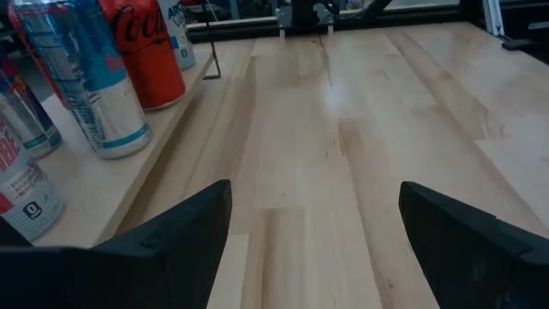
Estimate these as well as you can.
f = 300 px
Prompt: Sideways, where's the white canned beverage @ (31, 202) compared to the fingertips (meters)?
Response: Best guess: 0.186 meters left.

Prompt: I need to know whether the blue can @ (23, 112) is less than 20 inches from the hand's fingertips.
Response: yes

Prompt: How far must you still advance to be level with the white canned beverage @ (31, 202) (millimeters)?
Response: Still 74 millimeters.

